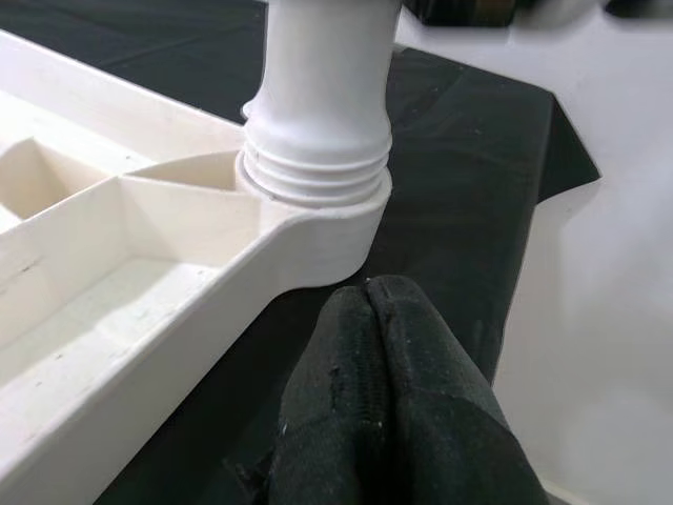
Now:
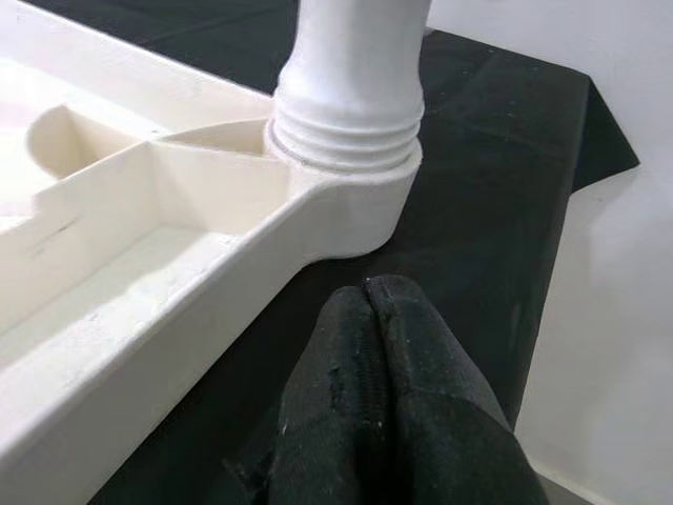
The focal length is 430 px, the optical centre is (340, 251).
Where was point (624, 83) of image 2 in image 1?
[585, 100]
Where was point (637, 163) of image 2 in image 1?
[599, 176]
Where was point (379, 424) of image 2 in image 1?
on the gripper
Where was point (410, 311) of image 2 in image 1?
on the gripper
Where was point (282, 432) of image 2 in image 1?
on the gripper
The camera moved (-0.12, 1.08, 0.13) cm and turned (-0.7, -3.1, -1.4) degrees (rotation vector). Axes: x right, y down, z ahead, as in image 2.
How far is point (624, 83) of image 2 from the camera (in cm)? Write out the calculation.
In image 1: (585, 100)
Lens distortion: small
Without the rotation = (585, 100) rotated by (0.7, 3.1, 1.4) degrees = (622, 95)
Parallax in y = 95 − 83 = 12 px
Pixels from centre = 95 − 251 = -156 px
Depth = (focal length × move down − pixels from centre × move ahead) / parallax = (430 × 1.08 − (-156) × 0.13) / 12 = (464.4 − (-20.28)) / 12 = 484.68 / 12 = 40.4 cm
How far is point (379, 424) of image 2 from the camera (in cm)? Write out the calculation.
In image 1: it moves with the camera, so can't triangulate
Estimated depth ≈ 6.0 cm
